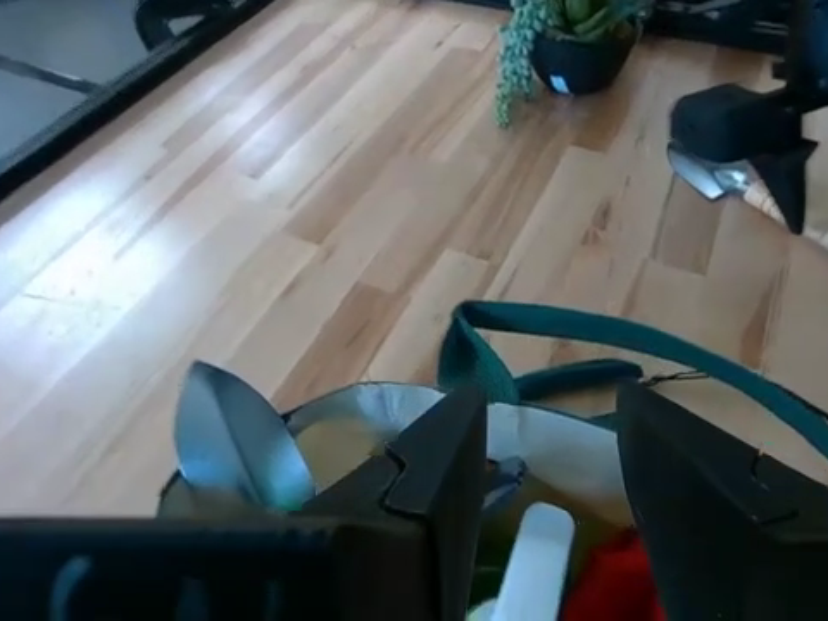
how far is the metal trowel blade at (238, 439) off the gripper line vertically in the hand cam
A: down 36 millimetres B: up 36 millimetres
A
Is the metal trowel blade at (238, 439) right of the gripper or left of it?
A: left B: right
A
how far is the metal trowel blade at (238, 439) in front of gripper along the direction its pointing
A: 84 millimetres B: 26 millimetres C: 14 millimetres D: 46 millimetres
D
